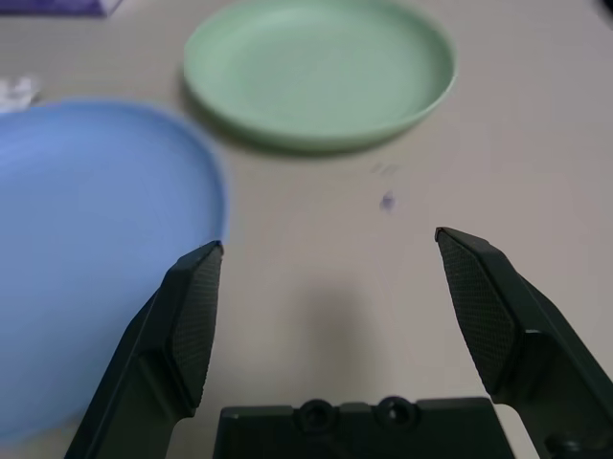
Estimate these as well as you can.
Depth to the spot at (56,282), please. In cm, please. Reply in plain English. From the viewpoint of this photo, the spot at (56,282) is 19.5cm away.
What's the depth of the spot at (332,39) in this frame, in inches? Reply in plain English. In this image, the depth of the spot at (332,39) is roughly 12.3in.
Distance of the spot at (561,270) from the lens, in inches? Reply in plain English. The spot at (561,270) appears at a camera distance of 7.9in.
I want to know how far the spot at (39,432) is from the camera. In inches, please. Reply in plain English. The distance between the lens and the spot at (39,432) is 6.1in.
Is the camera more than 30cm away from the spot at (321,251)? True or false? False.
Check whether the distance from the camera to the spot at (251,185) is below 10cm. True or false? False.
